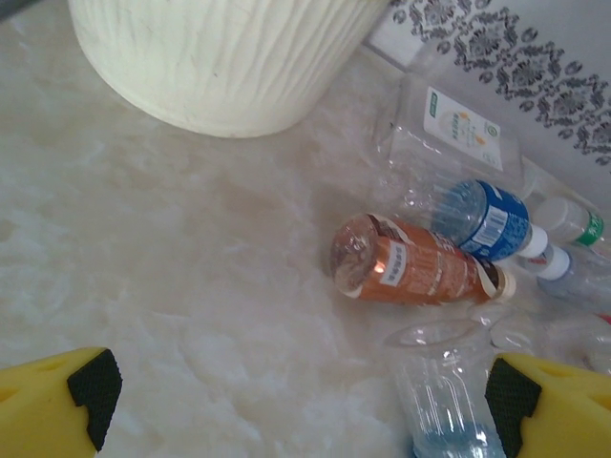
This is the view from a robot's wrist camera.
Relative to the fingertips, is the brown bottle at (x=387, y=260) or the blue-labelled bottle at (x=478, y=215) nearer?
The brown bottle.

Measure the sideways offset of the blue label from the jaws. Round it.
Right 0.16 m.

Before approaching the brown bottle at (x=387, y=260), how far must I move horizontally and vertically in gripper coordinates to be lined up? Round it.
Right 0.05 m, down 0.05 m.

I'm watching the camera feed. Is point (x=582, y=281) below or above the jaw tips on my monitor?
Above.

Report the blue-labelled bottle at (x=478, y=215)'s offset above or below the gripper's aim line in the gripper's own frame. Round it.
Down 0.04 m.

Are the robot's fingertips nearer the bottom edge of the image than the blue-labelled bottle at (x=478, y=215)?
Yes.

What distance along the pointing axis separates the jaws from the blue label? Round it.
~0.20 m.

